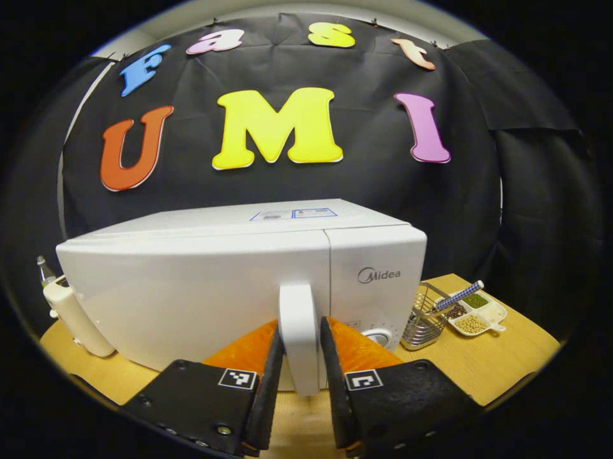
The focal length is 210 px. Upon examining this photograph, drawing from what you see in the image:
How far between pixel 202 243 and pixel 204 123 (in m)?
0.509

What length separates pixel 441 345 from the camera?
234 millimetres

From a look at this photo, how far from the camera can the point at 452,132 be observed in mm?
506

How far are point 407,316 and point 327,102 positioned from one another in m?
0.603

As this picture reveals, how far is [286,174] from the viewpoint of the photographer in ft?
1.628

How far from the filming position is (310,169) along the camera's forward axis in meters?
0.502

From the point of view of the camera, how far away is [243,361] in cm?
7.8

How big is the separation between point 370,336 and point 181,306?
0.494 ft

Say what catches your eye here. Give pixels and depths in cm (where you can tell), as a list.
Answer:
- white bottle-like container (74,316)
- wooden table (477,364)
- white microwave (189,287): 11.9 cm
- checked stick (460,296): 21.6 cm
- wire basket (422,317)

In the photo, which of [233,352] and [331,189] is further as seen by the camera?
[331,189]

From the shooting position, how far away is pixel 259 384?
6.0cm

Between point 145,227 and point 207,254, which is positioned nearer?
point 207,254

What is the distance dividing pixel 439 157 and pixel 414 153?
0.353ft

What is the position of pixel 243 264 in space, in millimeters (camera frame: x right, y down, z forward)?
(-38, 24, 118)

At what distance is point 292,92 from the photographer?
0.463 meters

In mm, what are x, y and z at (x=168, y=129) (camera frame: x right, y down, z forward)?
(-391, -325, 412)

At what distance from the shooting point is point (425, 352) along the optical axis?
230 millimetres

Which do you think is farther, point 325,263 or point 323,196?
point 323,196
